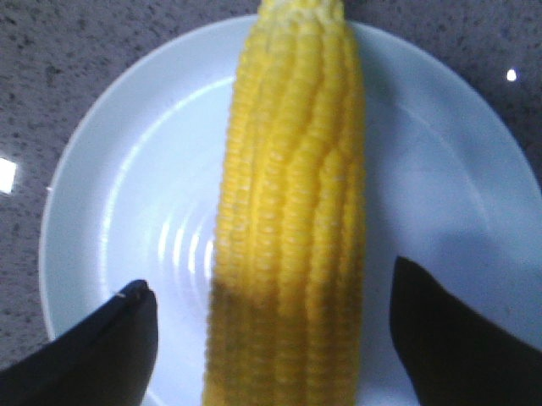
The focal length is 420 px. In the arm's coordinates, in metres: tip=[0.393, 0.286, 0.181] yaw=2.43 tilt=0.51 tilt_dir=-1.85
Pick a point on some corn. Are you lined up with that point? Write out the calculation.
Corn: at (284, 316)
Where the gripper would land: (279, 307)
Error right in the image ≈ 0.002 m
Error up in the image ≈ -0.002 m
Image right, in the arm's axes = (cos(yaw), sin(yaw)) = (cos(2.43), sin(2.43)) = (-0.757, 0.653)
Image up, in the arm's axes = (-sin(yaw), cos(yaw)) = (-0.653, -0.757)
Move = error right * image right + error up * image up = 0.002 * (-0.757, 0.653) + (-0.002) * (-0.653, -0.757) = (0.000, 0.003) m
Target = tip + move = (0.393, 0.286) + (0.000, 0.003) = (0.393, 0.289) m
Length of the move = sqrt(0.000^2 + 0.003^2) = 0.003 m
Lined up (within 0.02 m)? 0.003 < 0.02, so yes
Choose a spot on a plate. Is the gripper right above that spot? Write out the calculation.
Plate: at (454, 206)
Where the gripper would land: (279, 307)
Error right in the image ≈ 0.054 m
Error up in the image ≈ 0.029 m
Image right, in the arm's axes = (cos(yaw), sin(yaw)) = (cos(2.43), sin(2.43)) = (-0.757, 0.653)
Image up, in the arm's axes = (-sin(yaw), cos(yaw)) = (-0.653, -0.757)
Move = error right * image right + error up * image up = 0.054 * (-0.757, 0.653) + 0.029 * (-0.653, -0.757) = (-0.060, 0.013) m
Target = tip + move = (0.393, 0.286) + (-0.060, 0.013) = (0.333, 0.299) m
Length of the move = sqrt((-0.060)^2 + 0.013^2) = 0.061 m
Lined up (within 0.02 m)? 0.061 >= 0.02, so no
